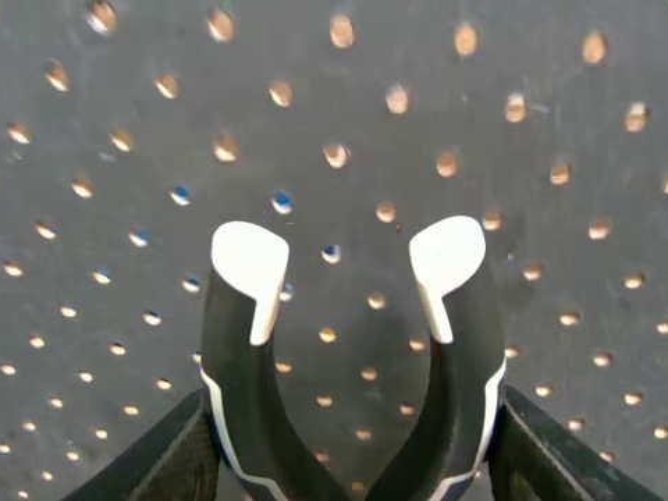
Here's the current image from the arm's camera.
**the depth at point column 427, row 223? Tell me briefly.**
Approximately 0.113 metres.

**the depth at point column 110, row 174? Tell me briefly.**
Approximately 0.114 metres.

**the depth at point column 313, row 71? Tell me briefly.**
Approximately 0.099 metres.

